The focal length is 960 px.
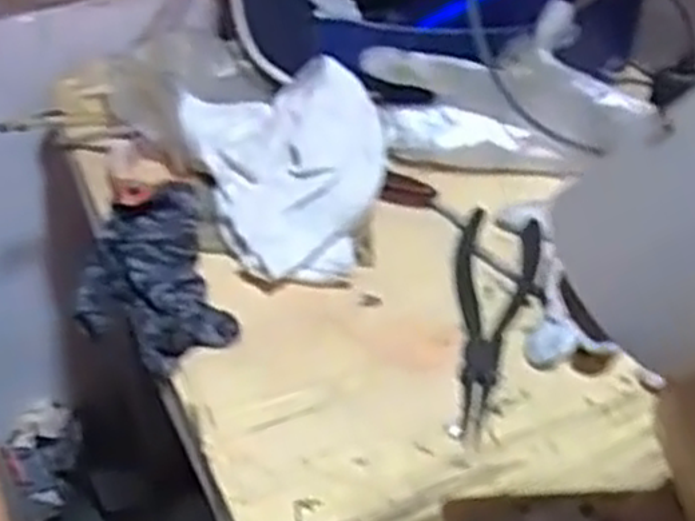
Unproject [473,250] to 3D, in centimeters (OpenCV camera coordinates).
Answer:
(8.8, -0.7, 66.3)

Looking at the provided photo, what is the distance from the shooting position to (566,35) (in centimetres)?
66.8

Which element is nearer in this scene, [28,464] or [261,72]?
[261,72]

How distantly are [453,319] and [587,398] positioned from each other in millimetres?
100

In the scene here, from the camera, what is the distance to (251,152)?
0.68 metres

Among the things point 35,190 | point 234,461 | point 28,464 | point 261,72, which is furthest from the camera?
point 28,464

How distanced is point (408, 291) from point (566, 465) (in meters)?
0.16

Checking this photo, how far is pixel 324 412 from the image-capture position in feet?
1.85

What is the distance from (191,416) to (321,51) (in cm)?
29.4

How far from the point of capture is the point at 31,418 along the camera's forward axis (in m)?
1.08

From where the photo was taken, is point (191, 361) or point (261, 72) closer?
point (191, 361)

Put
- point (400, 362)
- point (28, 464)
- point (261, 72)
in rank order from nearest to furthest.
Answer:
point (400, 362)
point (261, 72)
point (28, 464)

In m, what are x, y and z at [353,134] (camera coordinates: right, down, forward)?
(0.004, -0.090, 0.686)

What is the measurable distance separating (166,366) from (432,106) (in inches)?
11.46

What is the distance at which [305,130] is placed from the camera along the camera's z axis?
68.2 centimetres

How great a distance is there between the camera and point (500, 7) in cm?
72.7

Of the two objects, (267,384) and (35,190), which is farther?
(35,190)

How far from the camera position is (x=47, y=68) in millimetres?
811

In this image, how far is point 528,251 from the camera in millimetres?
666

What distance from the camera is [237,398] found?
56.7cm

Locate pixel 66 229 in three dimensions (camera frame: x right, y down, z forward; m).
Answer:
(-0.264, -0.029, 0.911)

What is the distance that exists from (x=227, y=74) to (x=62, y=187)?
0.22 meters

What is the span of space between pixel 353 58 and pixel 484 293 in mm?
202
